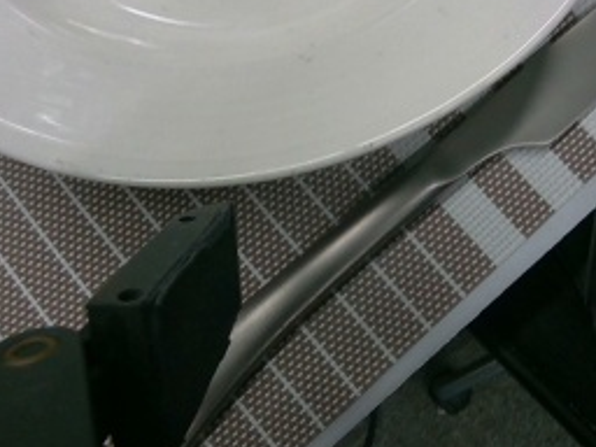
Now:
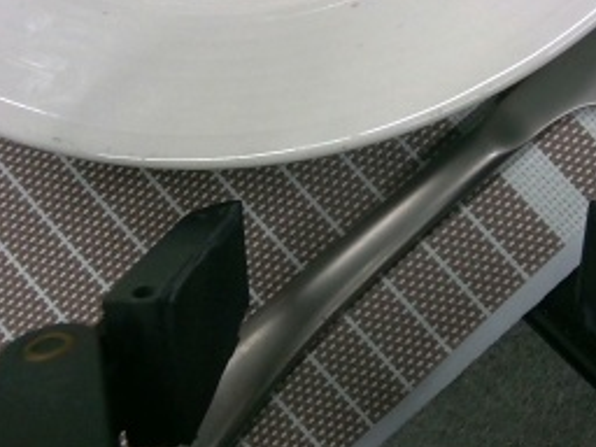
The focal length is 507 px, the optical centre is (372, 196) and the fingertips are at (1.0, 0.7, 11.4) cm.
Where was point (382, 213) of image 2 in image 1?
[337, 235]
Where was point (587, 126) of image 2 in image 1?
[516, 164]
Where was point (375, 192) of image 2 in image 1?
[332, 218]
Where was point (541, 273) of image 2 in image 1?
[477, 291]
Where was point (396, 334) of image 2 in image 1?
[347, 344]
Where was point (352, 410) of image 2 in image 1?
[306, 414]
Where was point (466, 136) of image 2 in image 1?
[410, 170]
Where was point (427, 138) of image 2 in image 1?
[377, 172]
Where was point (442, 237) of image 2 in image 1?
[389, 258]
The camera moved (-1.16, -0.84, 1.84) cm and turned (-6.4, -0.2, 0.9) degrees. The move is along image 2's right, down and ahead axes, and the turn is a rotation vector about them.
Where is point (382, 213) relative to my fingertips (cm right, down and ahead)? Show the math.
In image 1: (337, 235)
Lens distortion: small
With the camera's turn undone = (337, 235) rotated by (6.4, 0.2, -0.9) degrees = (339, 179)
Disparity in x = 339 - 382 = -43 px
Pixels from centre = 339 - 372 = -33 px
Depth = (focal length * move right - pixels from centre * move ahead) / disparity = (507 * (-1.16) - (-33) * 1.84) / (-43) = (-588.12 - (-60.72)) / (-43) = -527.4 / (-43) = 12.3 cm
Right of the camera = (x - centre x) * depth / focal length = (382 - 372) * 12.3 / 507 = 0.2 cm
Down from the camera = (y - centre y) * depth / focal length = (213 - 196) * 12.3 / 507 = 0.4 cm
Offset = (right, down, depth) - fingertips = (0.2, 0.4, 12.3) - (1.0, 0.7, 11.4) = (-0.8, -0.3, 0.9) cm
Between the fingers? maybe
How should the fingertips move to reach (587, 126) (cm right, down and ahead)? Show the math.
In image 1: (516, 164)
Lens distortion: small
With the camera's turn undone = (516, 164) rotated by (6.4, 0.2, -0.9) degrees = (519, 104)
Disparity in x = 519 - 587 = -68 px
Pixels from centre = 519 - 372 = 147 px
Depth = (focal length * move right - pixels from centre * move ahead) / disparity = (507 * (-1.16) - 147 * 1.84) / (-68) = (-588.12 - 270.48) / (-68) = -858.6 / (-68) = 12.6 cm
Right of the camera = (x - centre x) * depth / focal length = (587 - 372) * 12.6 / 507 = 5.3 cm
Down from the camera = (y - centre y) * depth / focal length = (126 - 196) * 12.6 / 507 = -1.7 cm
Offset = (right, down, depth) - fingertips = (5.3, -1.7, 12.6) - (1.0, 0.7, 11.4) = (4.3, -2.4, 1.2) cm
Between the fingers? no
